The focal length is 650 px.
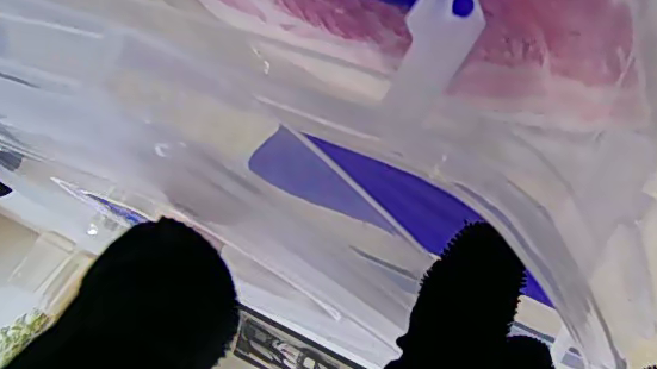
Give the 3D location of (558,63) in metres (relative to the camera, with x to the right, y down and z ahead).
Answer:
(0.053, -0.028, 0.148)

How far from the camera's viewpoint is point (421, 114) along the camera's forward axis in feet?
0.339

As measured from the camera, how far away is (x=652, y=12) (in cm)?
13.7

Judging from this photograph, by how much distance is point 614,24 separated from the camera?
5.55 inches

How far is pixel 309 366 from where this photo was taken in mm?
585

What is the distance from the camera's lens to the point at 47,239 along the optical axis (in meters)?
0.912

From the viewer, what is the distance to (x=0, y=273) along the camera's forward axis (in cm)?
90.8

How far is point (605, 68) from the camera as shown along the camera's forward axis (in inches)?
5.81

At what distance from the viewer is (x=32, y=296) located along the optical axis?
0.851 meters
